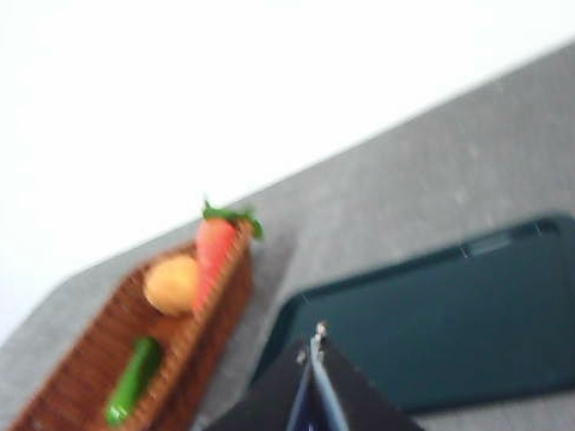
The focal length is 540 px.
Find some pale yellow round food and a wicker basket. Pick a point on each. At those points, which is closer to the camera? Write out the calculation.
Pale yellow round food: at (173, 278), depth ≈ 58.0 cm
Wicker basket: at (64, 420), depth ≈ 51.9 cm
Comparison: 51.9 < 58.0
Answer: wicker basket
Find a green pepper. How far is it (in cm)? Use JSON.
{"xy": [143, 364], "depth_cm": 50.9}
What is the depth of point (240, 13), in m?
0.72
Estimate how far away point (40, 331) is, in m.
0.90
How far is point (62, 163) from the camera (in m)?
0.92
